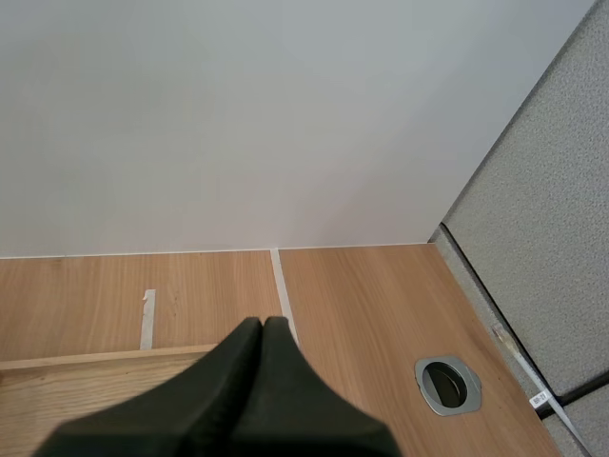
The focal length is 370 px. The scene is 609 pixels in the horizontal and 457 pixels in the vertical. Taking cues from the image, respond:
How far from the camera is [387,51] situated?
344 millimetres

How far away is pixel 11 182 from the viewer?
369 mm

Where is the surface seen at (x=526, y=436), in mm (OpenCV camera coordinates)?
(248, 231, 412)

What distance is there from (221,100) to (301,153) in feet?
0.35

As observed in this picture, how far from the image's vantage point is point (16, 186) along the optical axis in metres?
0.37

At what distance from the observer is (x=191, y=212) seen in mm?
453

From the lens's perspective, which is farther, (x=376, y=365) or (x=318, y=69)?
(x=376, y=365)

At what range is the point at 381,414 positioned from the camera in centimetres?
39.9

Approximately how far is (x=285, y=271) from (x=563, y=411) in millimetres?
361

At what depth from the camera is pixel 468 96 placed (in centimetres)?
40.3

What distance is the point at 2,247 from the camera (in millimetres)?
432

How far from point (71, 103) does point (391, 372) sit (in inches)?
17.02

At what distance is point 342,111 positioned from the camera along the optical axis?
385 millimetres

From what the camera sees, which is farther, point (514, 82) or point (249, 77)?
point (514, 82)

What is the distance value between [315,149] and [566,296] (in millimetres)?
316

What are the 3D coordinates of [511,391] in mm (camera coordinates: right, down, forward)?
(251, 196, 448)

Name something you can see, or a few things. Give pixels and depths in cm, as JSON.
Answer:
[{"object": "grey speckled panel", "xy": [541, 237], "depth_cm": 41.7}]

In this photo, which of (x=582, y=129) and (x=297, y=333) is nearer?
(x=582, y=129)
